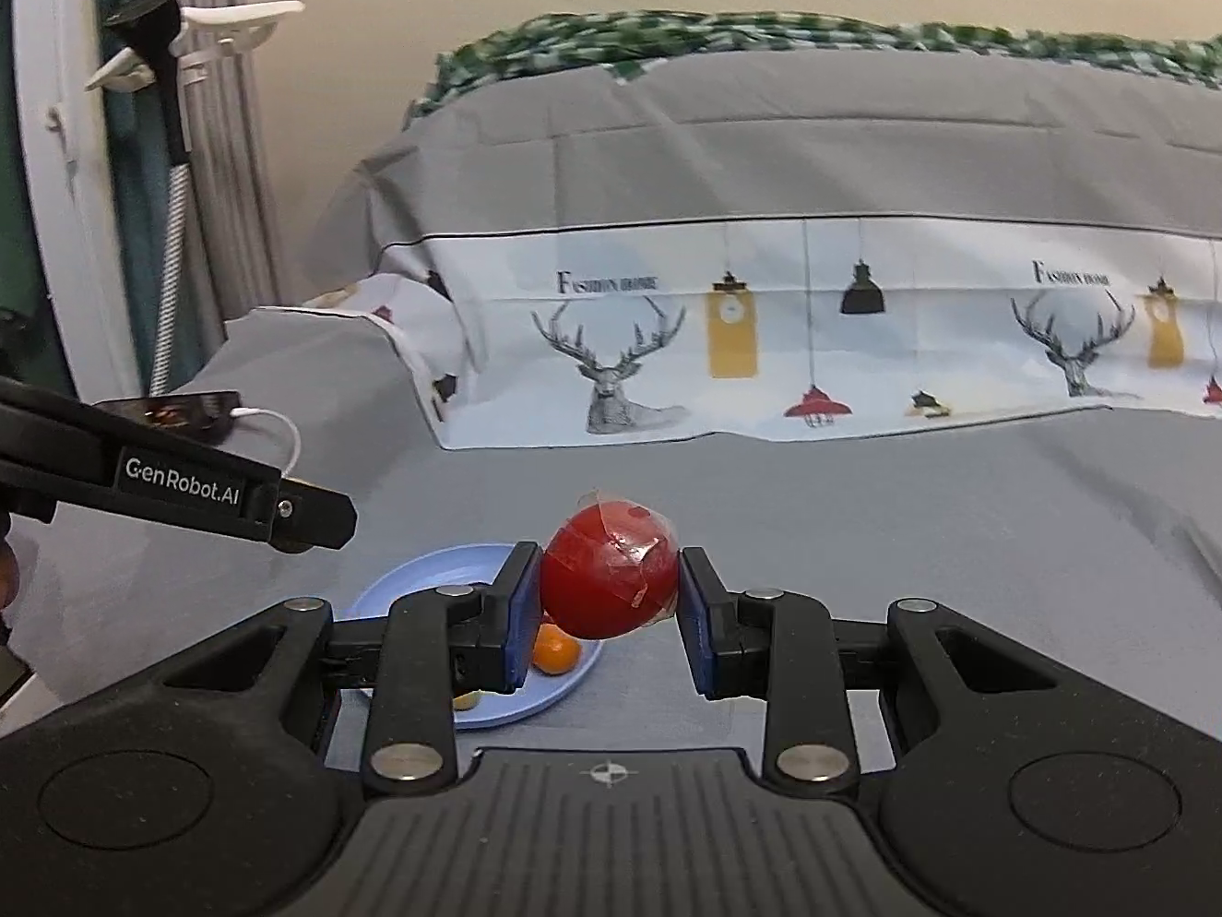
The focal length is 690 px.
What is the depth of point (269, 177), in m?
1.12
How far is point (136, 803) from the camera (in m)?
0.04
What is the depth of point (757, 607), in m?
0.10
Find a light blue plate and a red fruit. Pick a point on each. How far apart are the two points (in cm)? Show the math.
Light blue plate: pixel (471, 562), depth ≈ 55.1 cm
Red fruit: pixel (610, 570), depth ≈ 12.7 cm
Difference in the image plane ≈ 15.4 cm
Depth difference = 55.1 - 12.7 = 42.4 cm
Total distance = √(difference in the image plane² + depth difference²) = √(15.4² + 42.4²) = 45.1 cm
